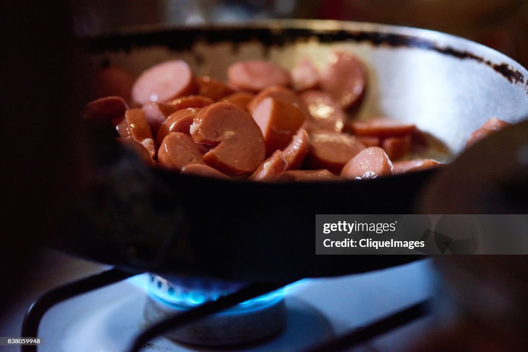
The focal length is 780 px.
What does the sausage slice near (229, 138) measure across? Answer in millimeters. It measures about 39 millimeters.
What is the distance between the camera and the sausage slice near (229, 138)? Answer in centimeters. I'd estimate 37.7 centimeters.
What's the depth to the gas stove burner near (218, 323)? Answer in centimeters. Approximately 39.5 centimeters.
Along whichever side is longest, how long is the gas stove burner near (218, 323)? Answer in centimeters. Probably 7.2 centimeters.
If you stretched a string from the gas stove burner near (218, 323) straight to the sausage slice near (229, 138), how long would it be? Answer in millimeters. I get 95 millimeters.
